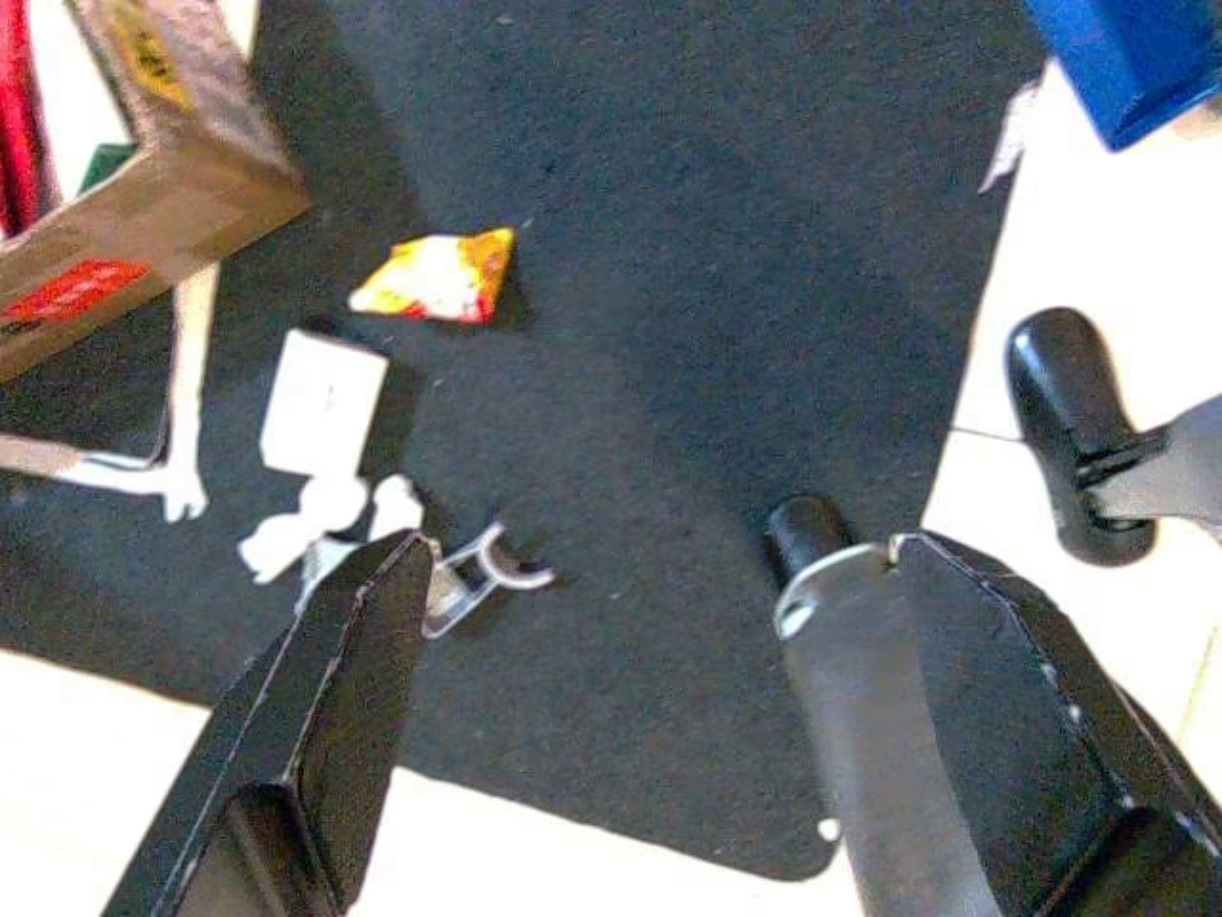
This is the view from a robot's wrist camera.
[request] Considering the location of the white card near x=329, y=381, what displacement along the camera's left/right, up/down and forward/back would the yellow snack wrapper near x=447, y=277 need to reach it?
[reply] Left by 3.6 inches, down by 3.1 inches, forward by 0.2 inches
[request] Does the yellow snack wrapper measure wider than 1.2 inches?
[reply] Yes
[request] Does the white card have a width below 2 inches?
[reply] No
